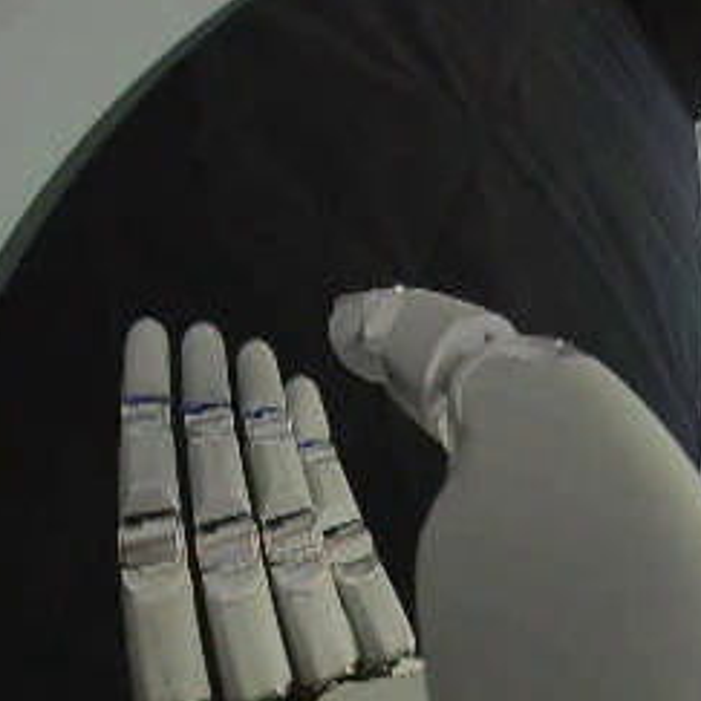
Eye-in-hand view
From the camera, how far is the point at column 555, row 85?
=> 1.069m
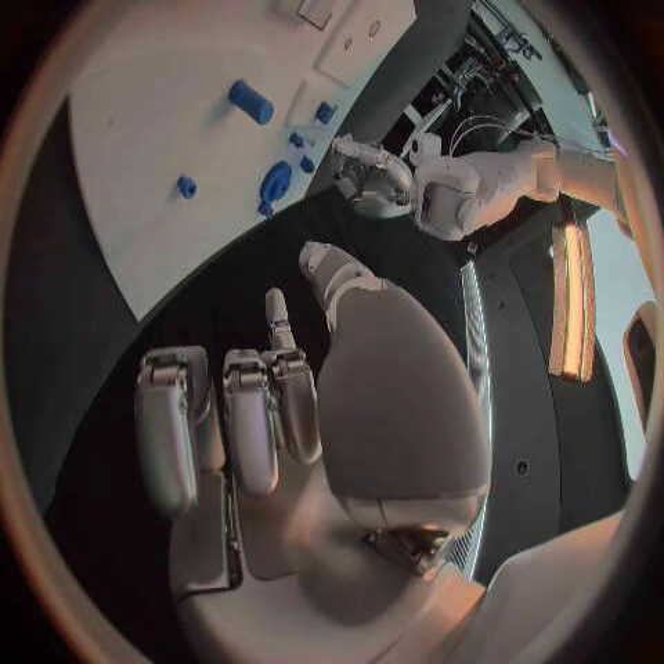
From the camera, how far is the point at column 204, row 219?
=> 0.178m
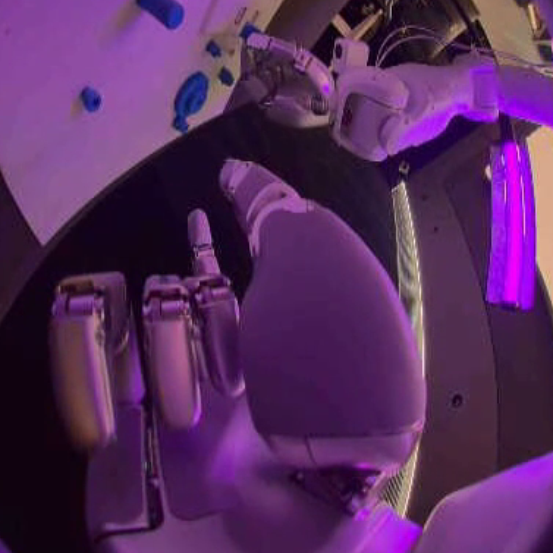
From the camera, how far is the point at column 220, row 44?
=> 0.185m
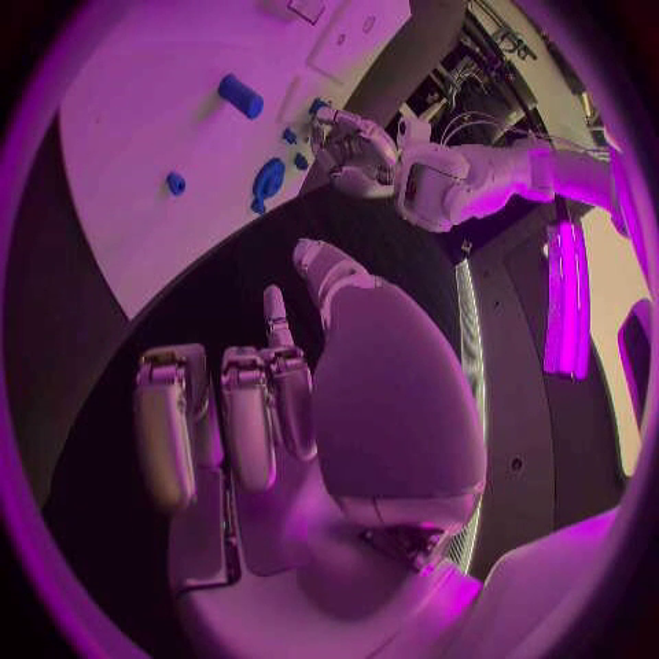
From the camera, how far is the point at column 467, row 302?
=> 1.754m
